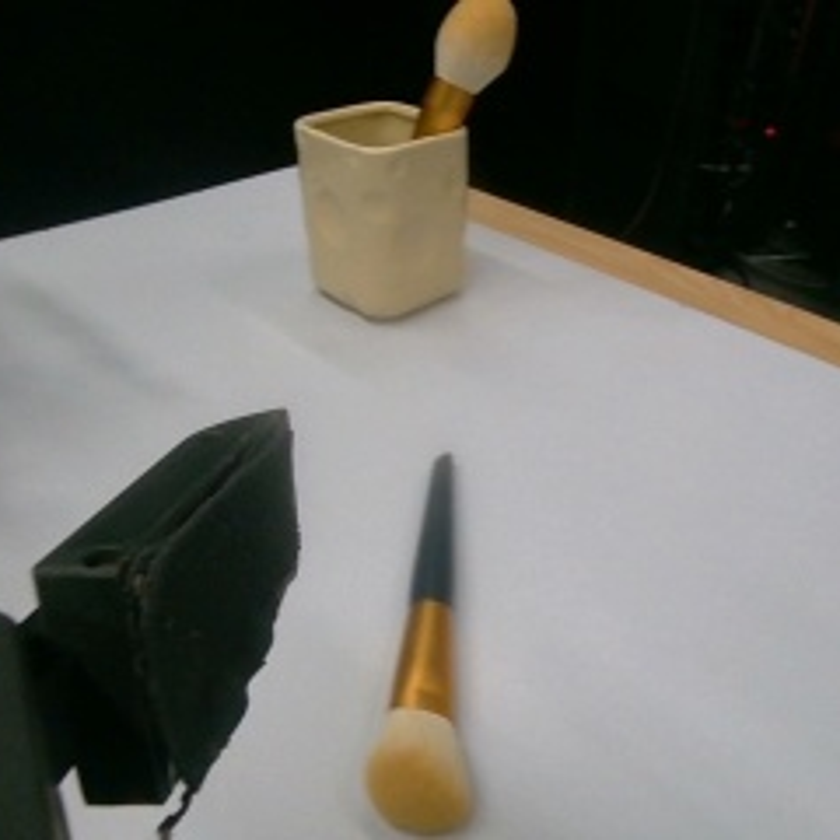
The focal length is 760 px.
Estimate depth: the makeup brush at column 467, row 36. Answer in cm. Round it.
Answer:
The camera is 41 cm from the makeup brush at column 467, row 36.
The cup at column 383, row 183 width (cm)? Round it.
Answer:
Roughly 9 cm.
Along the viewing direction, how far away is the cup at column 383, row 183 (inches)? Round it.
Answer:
Close to 16 in.
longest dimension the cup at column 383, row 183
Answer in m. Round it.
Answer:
Looks like 0.14 m.
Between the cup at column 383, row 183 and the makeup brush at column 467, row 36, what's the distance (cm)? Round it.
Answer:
Roughly 9 cm in a straight line.
